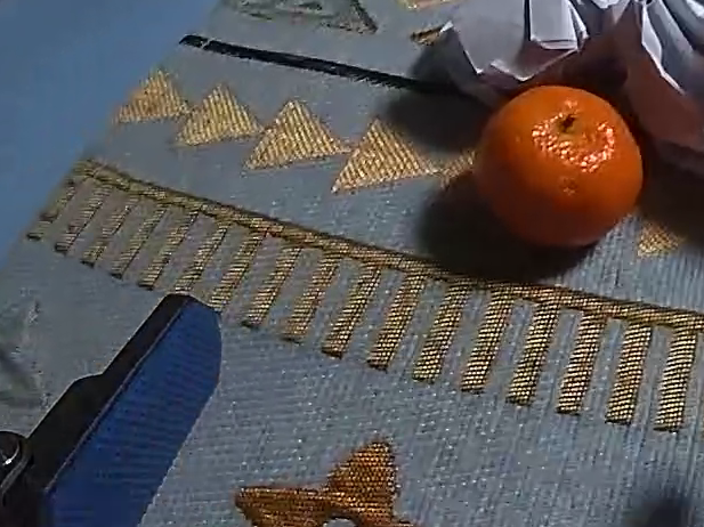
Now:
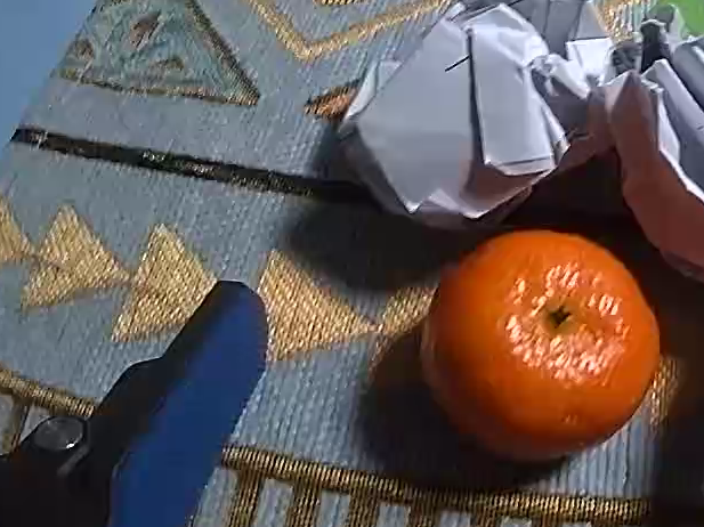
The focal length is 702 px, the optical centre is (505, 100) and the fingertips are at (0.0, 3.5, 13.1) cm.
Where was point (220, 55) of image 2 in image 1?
[349, 2]
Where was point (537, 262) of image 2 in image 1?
[557, 97]
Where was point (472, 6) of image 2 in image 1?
out of view
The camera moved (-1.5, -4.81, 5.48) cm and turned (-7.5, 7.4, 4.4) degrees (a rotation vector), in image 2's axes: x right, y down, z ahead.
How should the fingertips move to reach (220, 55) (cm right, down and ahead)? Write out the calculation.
Match in image 1: (349, 2)
Lens distortion: large, but it has little effect on this depth
Without the rotation = (349, 2) rotated by (7.5, -7.4, -4.4) degrees = (233, -83)
Shift in y = -83 - 55 = -138 px
Pixels from centre = -83 - 100 = -183 px
Depth = (focal length × move down - pixels from centre × move ahead) / shift = (702 × (-4.81) - (-183) × 5.48) / (-138) = (-3376.62 - (-1002.84)) / (-138) = -2373.78 / (-138) = 17.2 cm
Right of the camera ≈ -7.4 cm
Down from the camera ≈ -1.2 cm
Offset = (right, down, depth) - fingertips = (-7.4, -1.2, 17.2) - (0.0, 3.5, 13.1) = (-7.4, -4.7, 4.1) cm
Would closing now pinch that exact spot? no
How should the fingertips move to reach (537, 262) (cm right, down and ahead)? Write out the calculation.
Match in image 1: (557, 97)
Lens distortion: small
Without the rotation = (557, 97) rotated by (7.5, -7.4, -4.4) degrees = (462, 4)
Shift in y = 4 - 262 = -258 px
Pixels from centre = 4 - 100 = -96 px
Depth = (focal length × move down - pixels from centre × move ahead) / shift = (702 × (-4.81) - (-96) × 5.48) / (-258) = (-3376.62 - (-526.08)) / (-258) = -2850.54 / (-258) = 11.0 cm
Right of the camera = (x - centre x) × depth / focal length = (537 - 505) × 11.0 / 702 = 0.5 cm
Down from the camera = (y - centre y) × depth / focal length = (262 - 100) × 11.0 / 702 = 2.5 cm
Offset = (right, down, depth) - fingertips = (0.5, 2.5, 11.0) - (0.0, 3.5, 13.1) = (0.5, -1.0, -2.1) cm
Would closing now pinch that exact spot? maybe
